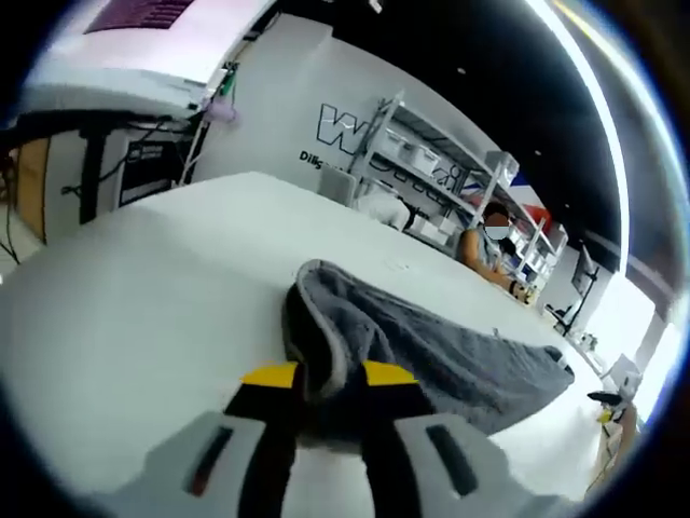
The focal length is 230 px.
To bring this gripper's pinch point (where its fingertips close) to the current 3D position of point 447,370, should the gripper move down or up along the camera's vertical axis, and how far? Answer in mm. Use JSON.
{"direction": "down", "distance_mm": 36}

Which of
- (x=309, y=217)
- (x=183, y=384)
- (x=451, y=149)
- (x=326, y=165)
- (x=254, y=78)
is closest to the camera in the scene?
(x=183, y=384)

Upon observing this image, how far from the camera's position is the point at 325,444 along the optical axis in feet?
0.26

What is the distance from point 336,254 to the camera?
0.36 metres

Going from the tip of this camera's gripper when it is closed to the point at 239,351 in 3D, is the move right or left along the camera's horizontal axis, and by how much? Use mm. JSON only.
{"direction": "left", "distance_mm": 57}

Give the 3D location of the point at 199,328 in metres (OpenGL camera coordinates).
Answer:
(-0.087, -0.045, -0.120)

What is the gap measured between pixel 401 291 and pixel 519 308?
0.97 meters

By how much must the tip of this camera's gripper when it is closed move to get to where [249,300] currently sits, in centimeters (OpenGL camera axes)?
(-6.8, 1.6, -4.6)

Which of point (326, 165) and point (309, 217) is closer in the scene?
point (309, 217)

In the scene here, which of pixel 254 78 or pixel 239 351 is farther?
pixel 254 78

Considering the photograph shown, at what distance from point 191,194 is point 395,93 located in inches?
112.15

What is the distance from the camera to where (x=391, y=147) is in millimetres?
1971

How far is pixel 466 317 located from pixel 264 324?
1.173ft

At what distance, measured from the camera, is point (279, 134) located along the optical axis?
2.20m

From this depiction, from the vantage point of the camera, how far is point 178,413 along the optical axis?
2.61 inches

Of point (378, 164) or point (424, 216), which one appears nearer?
point (378, 164)

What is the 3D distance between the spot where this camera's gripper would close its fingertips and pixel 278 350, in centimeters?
4.0

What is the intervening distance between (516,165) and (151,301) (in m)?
3.47

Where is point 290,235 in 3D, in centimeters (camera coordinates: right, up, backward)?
(-7.2, 3.4, -34.3)

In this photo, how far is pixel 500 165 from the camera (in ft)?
6.73

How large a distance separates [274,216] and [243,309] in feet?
0.88

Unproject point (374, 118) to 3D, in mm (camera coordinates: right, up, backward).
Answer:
(440, 1637, -2264)

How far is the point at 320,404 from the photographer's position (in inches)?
3.57

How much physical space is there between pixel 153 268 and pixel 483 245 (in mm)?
1866

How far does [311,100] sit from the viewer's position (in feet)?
6.89

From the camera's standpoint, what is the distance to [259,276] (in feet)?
0.68

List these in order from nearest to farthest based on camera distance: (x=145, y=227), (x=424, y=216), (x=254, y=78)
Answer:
(x=145, y=227), (x=254, y=78), (x=424, y=216)
